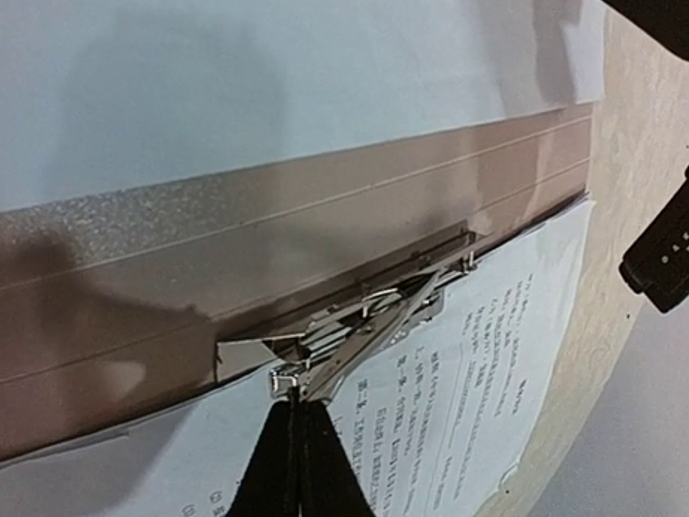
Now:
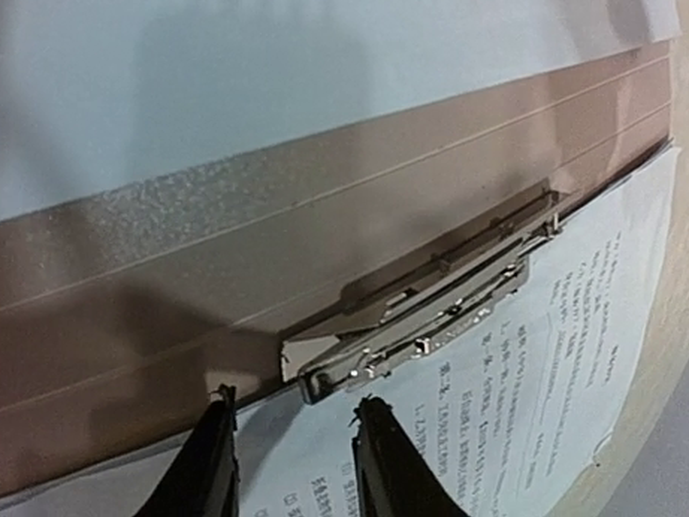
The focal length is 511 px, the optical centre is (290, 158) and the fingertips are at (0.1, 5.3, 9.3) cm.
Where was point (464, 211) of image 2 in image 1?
[387, 243]
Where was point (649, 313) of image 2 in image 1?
[558, 351]
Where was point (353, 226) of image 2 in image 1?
[287, 248]
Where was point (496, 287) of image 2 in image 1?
[412, 314]
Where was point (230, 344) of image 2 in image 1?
[170, 344]
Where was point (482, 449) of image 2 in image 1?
[393, 465]
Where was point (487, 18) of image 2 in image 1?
[425, 74]
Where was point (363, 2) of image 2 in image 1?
[317, 52]
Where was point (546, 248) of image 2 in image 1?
[460, 283]
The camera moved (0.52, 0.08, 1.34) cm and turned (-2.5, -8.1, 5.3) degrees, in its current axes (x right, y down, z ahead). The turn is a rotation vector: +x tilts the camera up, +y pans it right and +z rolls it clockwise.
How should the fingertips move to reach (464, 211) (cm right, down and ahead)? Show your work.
In image 1: (387, 243)
Lens distortion: small
With the camera's turn undone = (387, 243) rotated by (2.5, 8.1, -5.3) degrees = (470, 210)
Shift in x = 470 - 464 = 6 px, too small to triangulate
Depth by eye ≈ 12.3 cm
Right of the camera ≈ 4.4 cm
Down from the camera ≈ 1.3 cm
Offset = (right, down, depth) - fingertips = (4.4, 1.3, 12.3) - (0.1, 5.3, 9.3) = (4.3, -4.0, 3.0) cm
Between the fingers? no
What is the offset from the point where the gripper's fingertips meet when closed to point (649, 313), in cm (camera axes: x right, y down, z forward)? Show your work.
In image 1: (558, 351)
Lens distortion: too large to triangulate
Depth by eye ≈ 23.0 cm
Right of the camera ≈ 20.2 cm
Down from the camera ≈ 8.7 cm
Offset = (right, down, depth) - fingertips = (20.2, 8.7, 23.0) - (0.1, 5.3, 9.3) = (20.1, 3.4, 13.7) cm
Between the fingers? no
